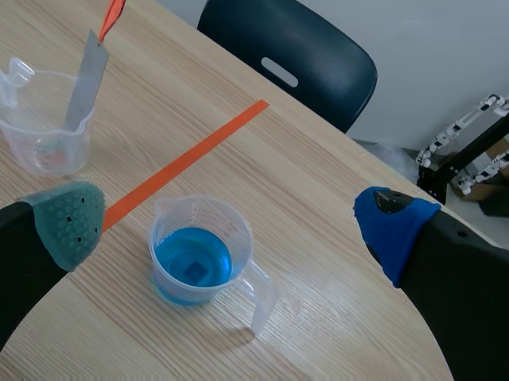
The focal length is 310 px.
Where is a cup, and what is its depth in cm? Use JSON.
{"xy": [215, 217], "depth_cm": 32.0}
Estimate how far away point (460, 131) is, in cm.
152.6
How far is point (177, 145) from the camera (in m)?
0.438
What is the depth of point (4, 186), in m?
0.327
